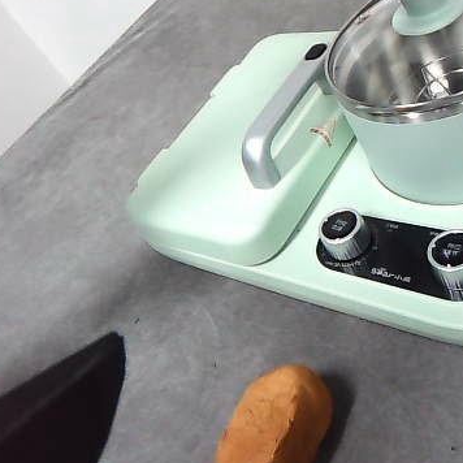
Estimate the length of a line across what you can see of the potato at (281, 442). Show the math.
Actual span ≈ 6.0 cm
Edges: (232, 417), (315, 459)
Apparent span = √((315 - 232)² + (459 - 417)²) = 93 px
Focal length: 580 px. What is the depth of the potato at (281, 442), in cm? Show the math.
Distance from the camera = focal length · actual span / apparent span = 580 · 6.0 / 93 = 37.4 cm
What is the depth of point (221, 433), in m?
0.429
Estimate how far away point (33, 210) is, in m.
0.754
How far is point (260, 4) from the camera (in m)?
0.891
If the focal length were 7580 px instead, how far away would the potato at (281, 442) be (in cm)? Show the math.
Distance from the camera = focal length · actual span / apparent span = 7580 · 6.0 / 93 = 489.0 cm
